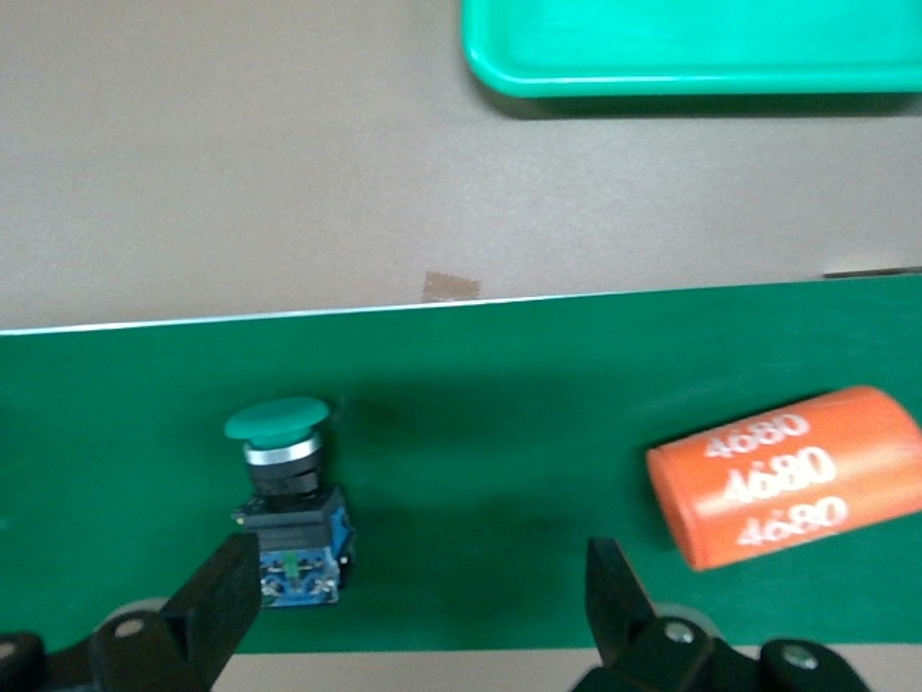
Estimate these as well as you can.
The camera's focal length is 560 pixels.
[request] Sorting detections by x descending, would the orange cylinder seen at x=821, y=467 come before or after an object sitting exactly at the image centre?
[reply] before
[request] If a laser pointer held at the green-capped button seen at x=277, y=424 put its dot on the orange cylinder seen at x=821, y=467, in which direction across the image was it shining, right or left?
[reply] right
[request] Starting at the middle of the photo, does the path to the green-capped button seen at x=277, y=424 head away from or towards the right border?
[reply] away from
